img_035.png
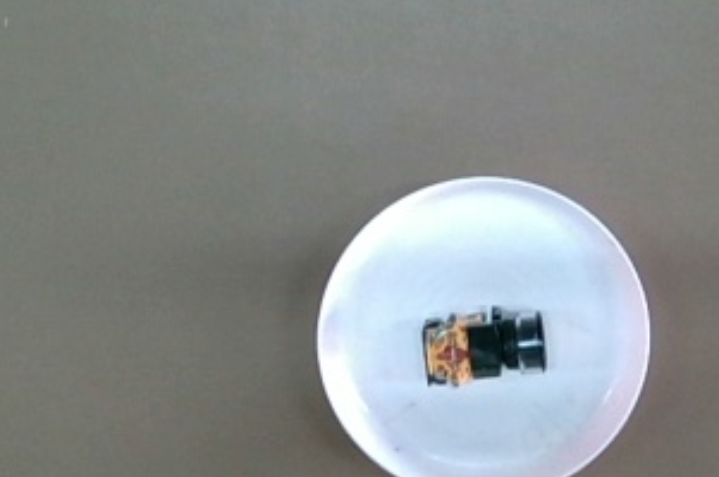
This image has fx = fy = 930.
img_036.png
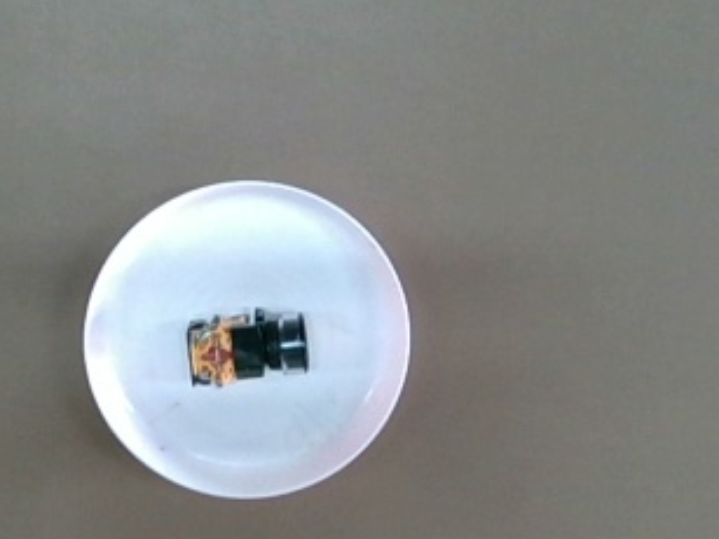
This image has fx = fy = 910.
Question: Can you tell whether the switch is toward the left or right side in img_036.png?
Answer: left

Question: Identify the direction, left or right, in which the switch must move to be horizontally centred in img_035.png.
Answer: left

